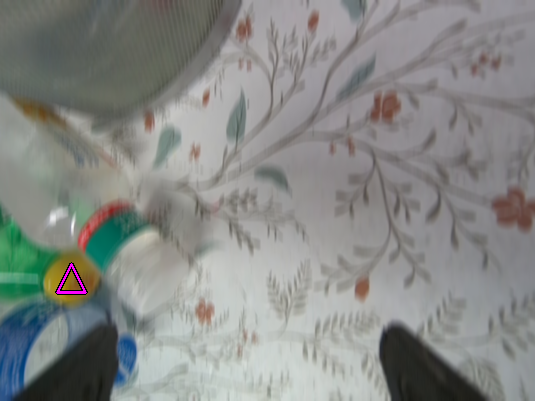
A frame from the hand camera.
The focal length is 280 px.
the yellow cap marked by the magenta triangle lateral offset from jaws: 11.7 centimeters left
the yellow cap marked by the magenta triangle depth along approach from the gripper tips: 7.6 centimeters
